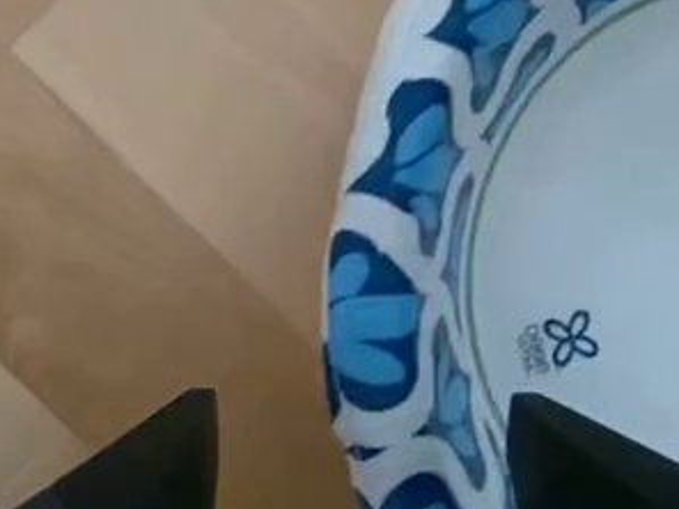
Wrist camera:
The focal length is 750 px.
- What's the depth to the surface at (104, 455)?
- 7.8 cm
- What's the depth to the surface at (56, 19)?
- 15.5 cm
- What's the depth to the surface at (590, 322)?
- 16.5 cm
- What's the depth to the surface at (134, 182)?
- 15.5 cm
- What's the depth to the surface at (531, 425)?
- 10.0 cm
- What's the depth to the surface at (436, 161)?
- 12.1 cm
